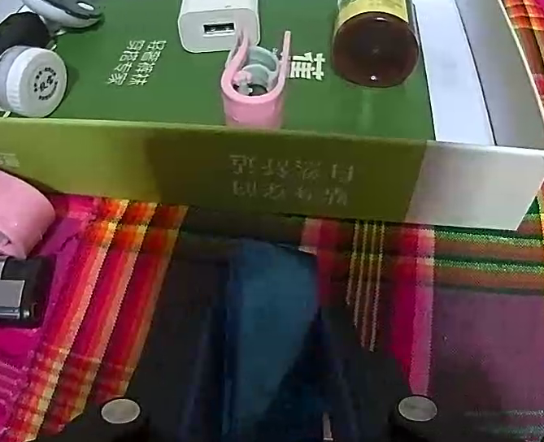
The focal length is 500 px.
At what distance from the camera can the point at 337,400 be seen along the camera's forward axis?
0.296 feet

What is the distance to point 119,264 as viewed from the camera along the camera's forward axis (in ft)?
0.47

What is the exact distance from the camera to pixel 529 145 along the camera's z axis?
0.434 feet

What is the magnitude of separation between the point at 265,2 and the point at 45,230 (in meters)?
0.15

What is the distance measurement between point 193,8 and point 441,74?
10.3 centimetres

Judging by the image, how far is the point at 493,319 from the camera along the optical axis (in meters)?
0.13

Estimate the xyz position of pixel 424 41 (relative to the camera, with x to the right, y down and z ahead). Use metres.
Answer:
(0.066, -0.077, 0.200)

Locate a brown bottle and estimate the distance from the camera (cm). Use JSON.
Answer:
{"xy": [376, 23], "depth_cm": 15.9}

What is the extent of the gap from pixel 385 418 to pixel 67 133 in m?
0.11

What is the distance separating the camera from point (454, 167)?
0.12m

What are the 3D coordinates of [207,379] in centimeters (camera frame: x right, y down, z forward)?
(-1.3, 3.2, 9.7)

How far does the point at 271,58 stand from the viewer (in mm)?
172

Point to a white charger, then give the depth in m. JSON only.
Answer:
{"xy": [217, 10], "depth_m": 0.183}

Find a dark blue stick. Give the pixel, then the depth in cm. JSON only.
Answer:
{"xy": [266, 295], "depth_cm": 11.9}

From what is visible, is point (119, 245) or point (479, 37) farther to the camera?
point (479, 37)

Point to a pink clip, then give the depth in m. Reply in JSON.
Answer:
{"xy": [254, 88], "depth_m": 0.166}

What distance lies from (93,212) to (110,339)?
0.04 m

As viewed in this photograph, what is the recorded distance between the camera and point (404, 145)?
119 mm

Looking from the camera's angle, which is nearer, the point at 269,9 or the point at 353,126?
the point at 353,126

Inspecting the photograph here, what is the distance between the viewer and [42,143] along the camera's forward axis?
5.29 inches

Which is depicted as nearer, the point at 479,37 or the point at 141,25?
the point at 479,37
